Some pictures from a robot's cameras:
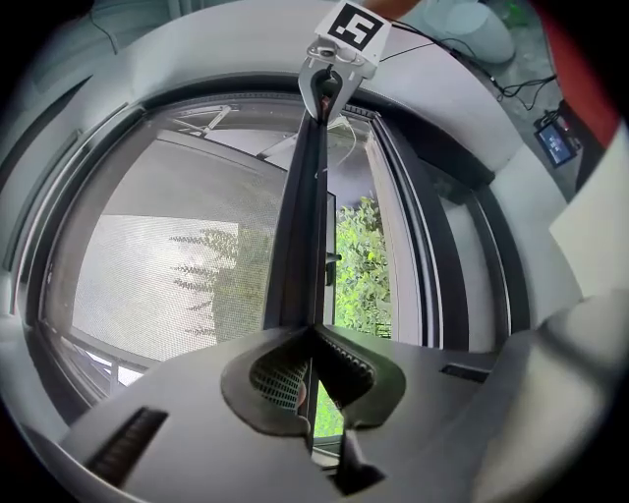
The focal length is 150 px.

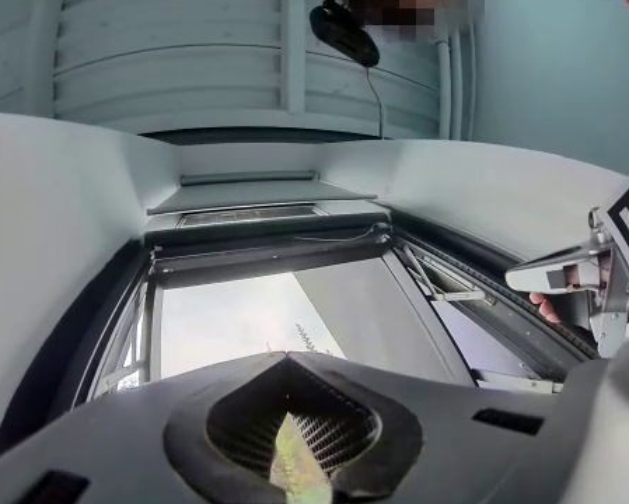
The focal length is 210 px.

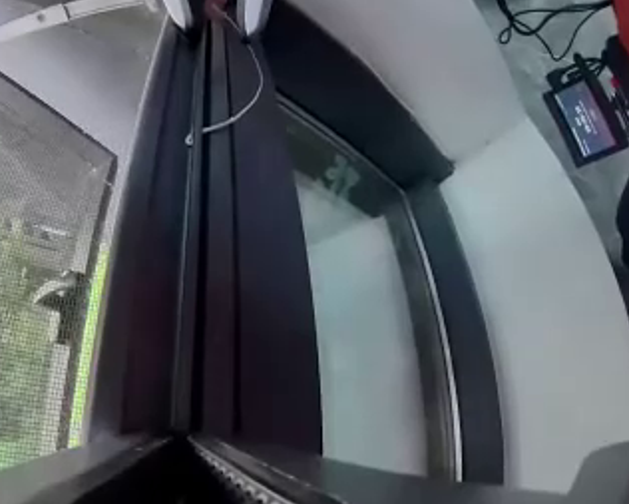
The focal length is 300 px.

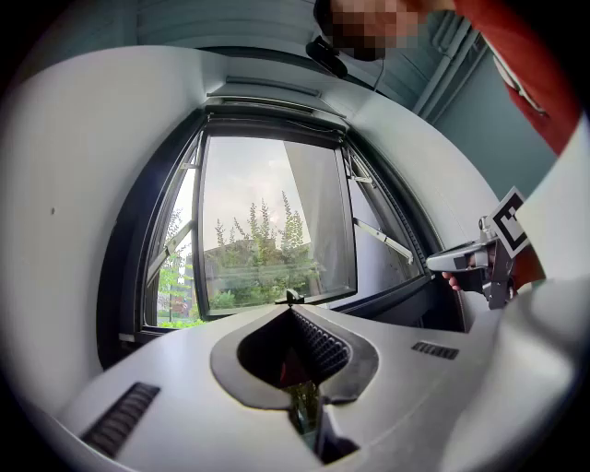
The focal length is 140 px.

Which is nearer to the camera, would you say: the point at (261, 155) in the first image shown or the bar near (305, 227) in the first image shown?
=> the bar near (305, 227) in the first image shown
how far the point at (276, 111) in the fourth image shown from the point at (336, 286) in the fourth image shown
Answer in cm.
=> 86.4 cm
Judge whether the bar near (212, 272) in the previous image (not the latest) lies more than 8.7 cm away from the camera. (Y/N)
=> Y
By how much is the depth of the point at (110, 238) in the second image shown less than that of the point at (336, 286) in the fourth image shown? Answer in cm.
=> 34.9 cm
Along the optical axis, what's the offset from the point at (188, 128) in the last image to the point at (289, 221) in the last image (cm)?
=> 27.2 cm
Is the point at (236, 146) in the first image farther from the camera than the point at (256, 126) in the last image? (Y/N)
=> N
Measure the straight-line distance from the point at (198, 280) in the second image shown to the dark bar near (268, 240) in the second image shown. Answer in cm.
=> 20.0 cm
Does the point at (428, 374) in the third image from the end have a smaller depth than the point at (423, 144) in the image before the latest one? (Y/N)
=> Y
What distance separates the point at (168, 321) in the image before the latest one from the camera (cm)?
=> 10.8 cm
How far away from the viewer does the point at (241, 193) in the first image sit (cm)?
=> 46.1 cm
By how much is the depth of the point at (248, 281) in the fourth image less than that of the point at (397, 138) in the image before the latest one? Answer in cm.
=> 16.1 cm
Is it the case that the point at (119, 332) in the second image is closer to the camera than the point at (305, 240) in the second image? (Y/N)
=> Y
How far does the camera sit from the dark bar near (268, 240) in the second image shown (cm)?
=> 51.3 cm
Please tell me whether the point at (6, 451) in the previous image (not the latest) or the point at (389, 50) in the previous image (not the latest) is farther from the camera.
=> the point at (389, 50) in the previous image (not the latest)
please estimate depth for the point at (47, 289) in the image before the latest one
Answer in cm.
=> 32.0 cm
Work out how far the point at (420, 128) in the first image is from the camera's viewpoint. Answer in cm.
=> 33.2 cm
